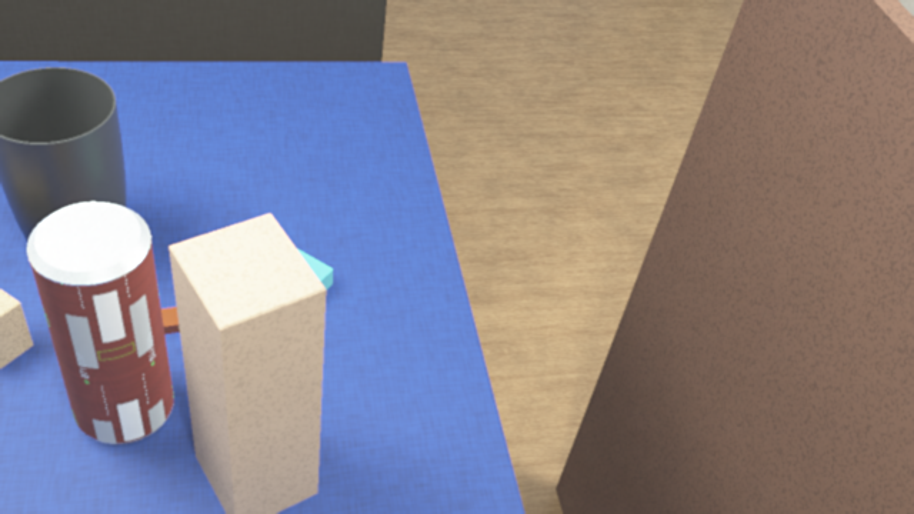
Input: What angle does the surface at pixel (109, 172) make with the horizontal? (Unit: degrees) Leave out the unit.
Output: 88
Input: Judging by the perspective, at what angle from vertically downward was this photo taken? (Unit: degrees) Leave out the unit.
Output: 45
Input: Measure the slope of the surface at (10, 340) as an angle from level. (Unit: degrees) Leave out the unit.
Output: 90
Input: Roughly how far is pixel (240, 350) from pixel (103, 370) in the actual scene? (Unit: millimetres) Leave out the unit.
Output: 114
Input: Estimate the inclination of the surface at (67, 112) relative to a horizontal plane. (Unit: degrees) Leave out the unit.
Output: 89
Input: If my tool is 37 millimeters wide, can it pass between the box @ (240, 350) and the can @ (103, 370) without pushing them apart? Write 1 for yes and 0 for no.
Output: 0
